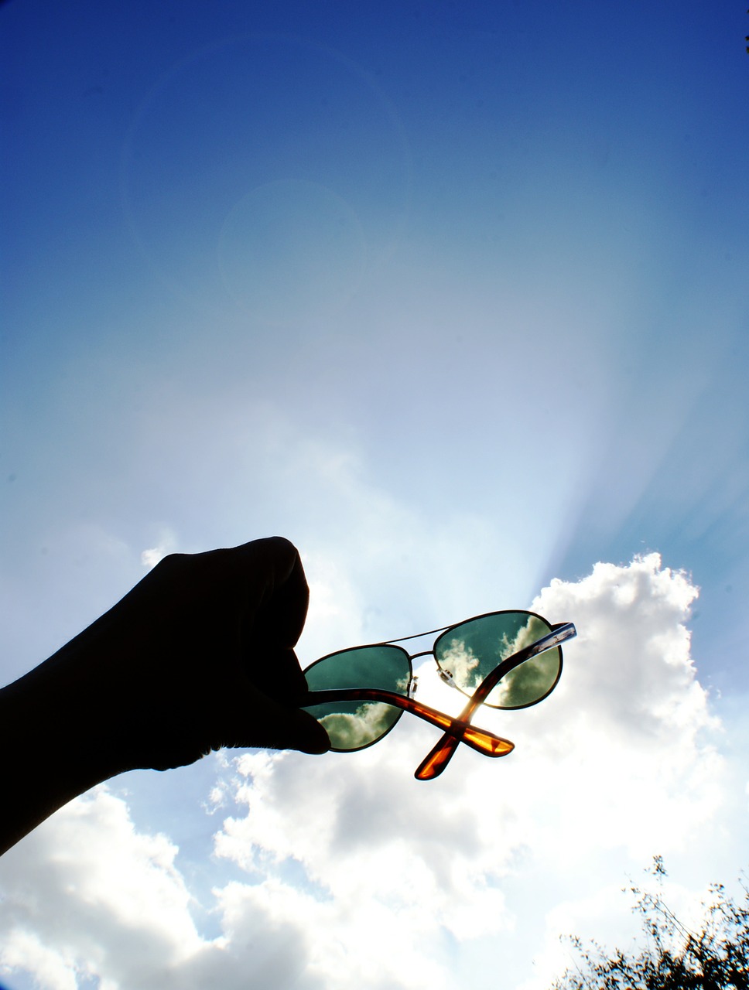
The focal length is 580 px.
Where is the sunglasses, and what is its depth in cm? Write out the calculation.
Position in the image: (462, 664)
Edges: (306, 710), (575, 635)
Size in the image = sqrt((575 - 306)^2 + (710 - 635)^2) = 279 px
Actual size ≈ 13.6 cm
Depth = focal length * actual size / size in the image = 580 * 13.6 / 279 = 28.3 cm
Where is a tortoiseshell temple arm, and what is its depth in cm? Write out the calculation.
Position in the image: (421, 711)
Edges: (308, 692), (514, 745)
Size in the image = sqrt((514 - 308)^2 + (745 - 692)^2) = 213 px
Actual size ≈ 8.7 cm
Depth = focal length * actual size / size in the image = 580 * 8.7 / 213 = 23.7 cm
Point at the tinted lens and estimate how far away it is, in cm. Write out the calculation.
Position in the image: (495, 647)
Edges: (436, 643), (560, 671)
Size in the image = sqrt((560 - 436)^2 + (671 - 643)^2) = 127 px
Actual size ≈ 6.3 cm
Depth = focal length * actual size / size in the image = 580 * 6.3 / 127 = 28.8 cm
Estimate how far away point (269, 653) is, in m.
0.22
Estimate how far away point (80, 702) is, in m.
0.14
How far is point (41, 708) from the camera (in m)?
0.14
